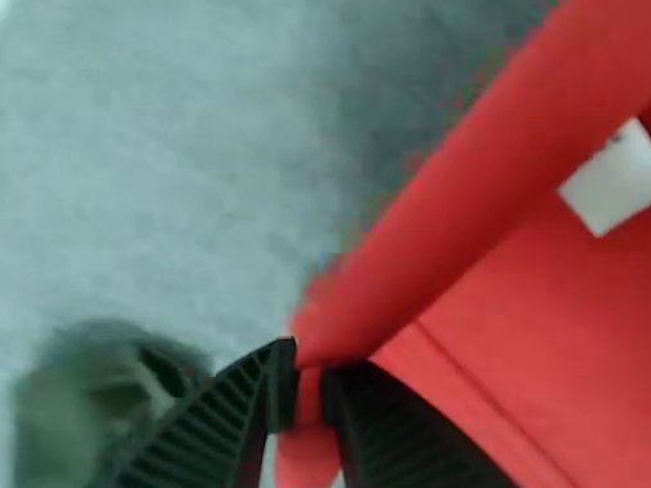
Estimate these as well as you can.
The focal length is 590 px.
Depth of the spot at (80, 407) from the viewer in millimeters? Roughly is fine. Answer in JSON.
Answer: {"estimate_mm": 214}
The spot at (375, 76) is how far from the camera in millimeters? Roughly is fine. Answer in JSON.
Answer: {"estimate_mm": 179}
Is the camera closer to the spot at (187, 327) than to the spot at (474, 464)? Answer in JSON.
Answer: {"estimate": false}
I want to know how far the spot at (118, 203) is from the camera. [millimeters] Roughly is fine. Answer in JSON.
Answer: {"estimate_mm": 207}
Camera-to-spot at (39, 304) range in millimeters? Roughly is fine. Answer in JSON.
Answer: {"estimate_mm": 223}
What is the depth value of the spot at (162, 155) in millimeters? Roughly is fine. Answer in JSON.
Answer: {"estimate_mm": 200}
